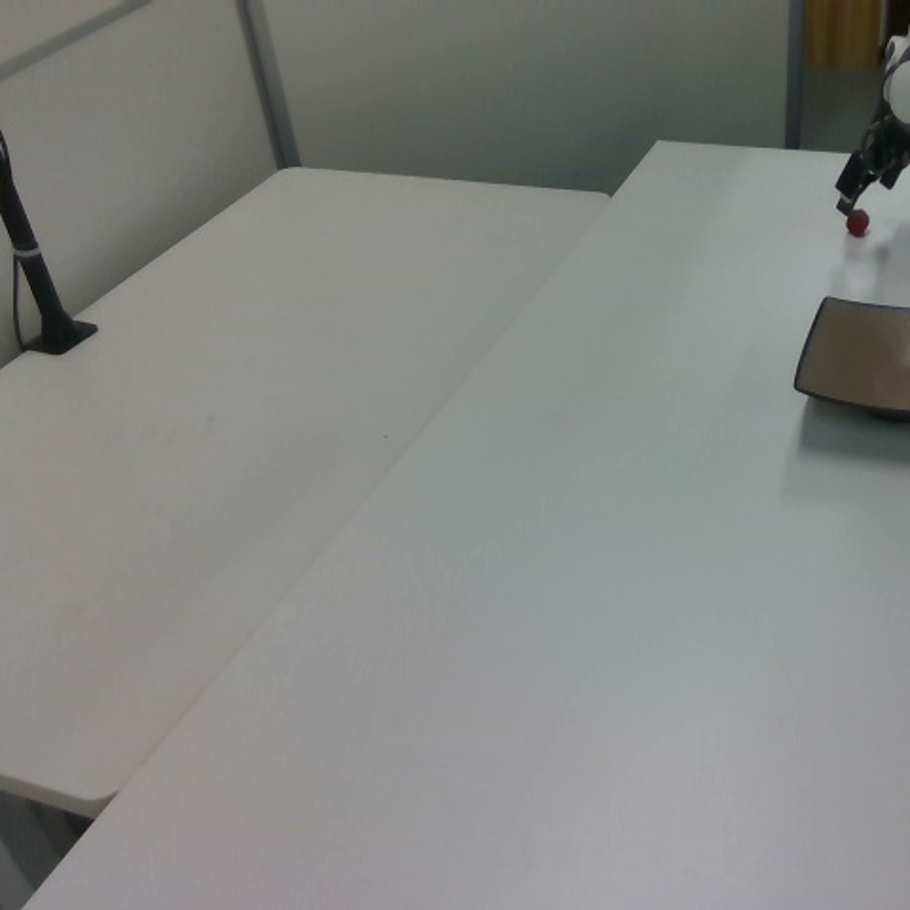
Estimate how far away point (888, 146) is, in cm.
146.9
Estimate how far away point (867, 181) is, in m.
1.51
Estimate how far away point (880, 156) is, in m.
1.48
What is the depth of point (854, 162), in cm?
147.8
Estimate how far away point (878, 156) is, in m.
1.48
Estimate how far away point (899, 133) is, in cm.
144.9
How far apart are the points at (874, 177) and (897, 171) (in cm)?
9.0
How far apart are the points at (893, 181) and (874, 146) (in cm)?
12.1
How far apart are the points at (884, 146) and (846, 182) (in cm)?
6.6
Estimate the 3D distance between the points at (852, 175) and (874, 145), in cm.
4.6
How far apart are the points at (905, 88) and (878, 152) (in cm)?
21.3
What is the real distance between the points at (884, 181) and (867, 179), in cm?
10.4
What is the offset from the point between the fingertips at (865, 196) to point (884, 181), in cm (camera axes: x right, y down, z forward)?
3.1, -2.5, 1.9
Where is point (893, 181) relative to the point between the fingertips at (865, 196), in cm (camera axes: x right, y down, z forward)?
4.1, -2.2, 0.6
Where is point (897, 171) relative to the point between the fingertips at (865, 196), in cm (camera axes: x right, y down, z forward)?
4.2, -3.2, -0.6
